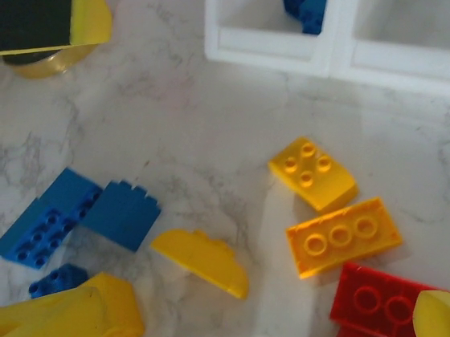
Prompt: If the red lego at (x=374, y=301) were pushed to the left in the image, would it end up nearer the photo's centre?
Response: Yes

Prompt: If a pan meant to centre the red lego at (x=374, y=301) went the wrong way, which edge of the view would the red lego at (x=374, y=301) drift toward, right or left?
Response: Right

Prompt: Split the photo with one vertical cut so the yellow lego at (x=359, y=231) and the blue lego at (x=68, y=277) land in different parts: is the blue lego at (x=68, y=277) in the left or right part?
Response: Left

Prompt: If a laser dot intended for the blue lego at (x=68, y=277) fell on the yellow lego at (x=359, y=231), would the dot be off to the left or right of where it should be?
Response: Right

